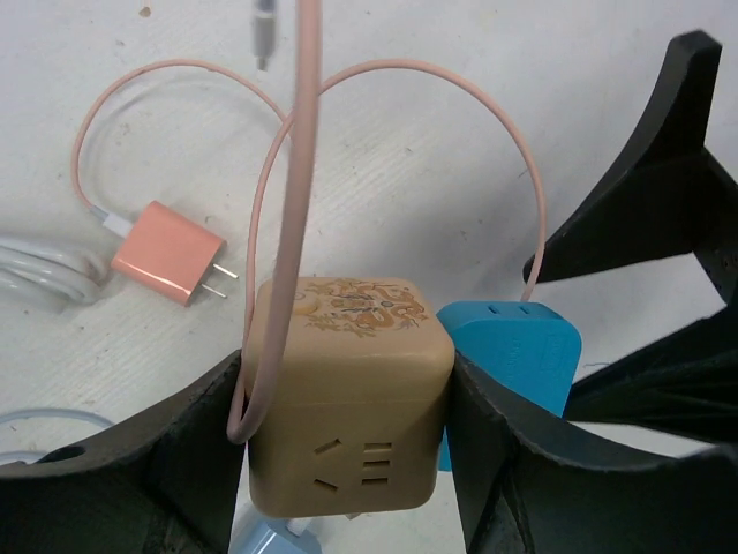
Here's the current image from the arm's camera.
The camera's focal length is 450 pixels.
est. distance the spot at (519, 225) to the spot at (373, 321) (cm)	21.1
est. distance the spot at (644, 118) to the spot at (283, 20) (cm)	21.4
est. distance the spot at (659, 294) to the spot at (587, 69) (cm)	17.3
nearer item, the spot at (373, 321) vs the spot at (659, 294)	spot at (373, 321)
